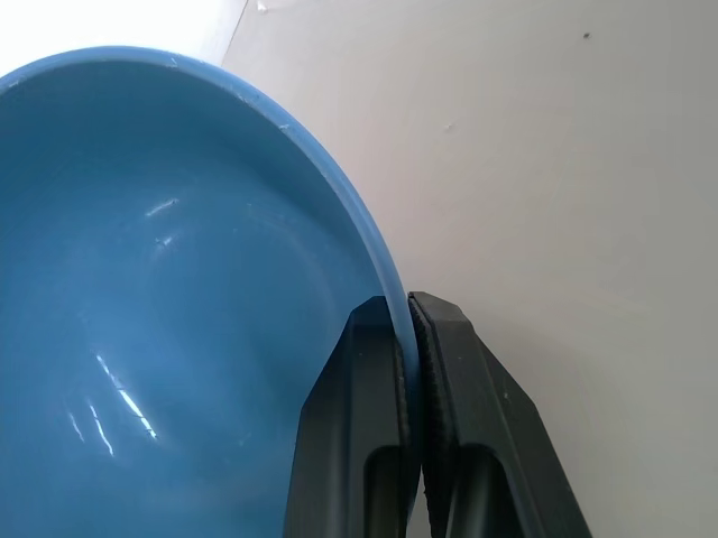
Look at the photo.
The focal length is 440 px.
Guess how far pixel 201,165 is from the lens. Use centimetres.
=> The depth is 11.4 cm.
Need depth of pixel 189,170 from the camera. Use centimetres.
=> I'd say 11.8 cm.
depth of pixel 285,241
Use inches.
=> That's 4.6 in.
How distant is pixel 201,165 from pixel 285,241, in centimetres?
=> It comes to 2.9 cm.
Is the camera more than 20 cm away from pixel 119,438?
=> No.
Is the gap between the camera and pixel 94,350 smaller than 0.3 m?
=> Yes.
